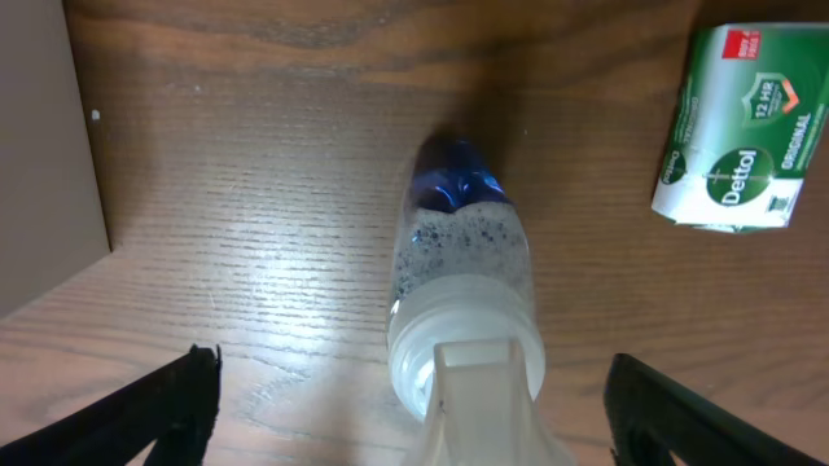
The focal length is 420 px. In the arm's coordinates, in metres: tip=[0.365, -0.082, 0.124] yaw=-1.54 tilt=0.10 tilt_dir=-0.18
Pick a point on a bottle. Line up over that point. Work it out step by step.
Bottle: pixel (464, 338)
Going straight down, the gripper lands at: (409, 357)
Offset right in the picture ≈ 0.012 m
Offset up in the picture ≈ 0.009 m
Picture right, in the arm's axes = (cos(yaw), sin(yaw)) = (cos(-1.54), sin(-1.54)) = (0.031, -1.000)
Picture up, in the arm's axes = (-sin(yaw), cos(yaw)) = (1.000, 0.031)
Move = offset right * picture right + offset up * picture up = 0.012 * (0.031, -1.000) + 0.009 * (1.000, 0.031) = (0.009, -0.012) m
Target = tip + move = (0.365, -0.082) + (0.009, -0.012) = (0.374, -0.094) m
Length of the move = sqrt(0.009^2 + (-0.012)^2) = 0.015 m
Lined up to begin with (within 0.02 m)? 0.015 < 0.02, so yes
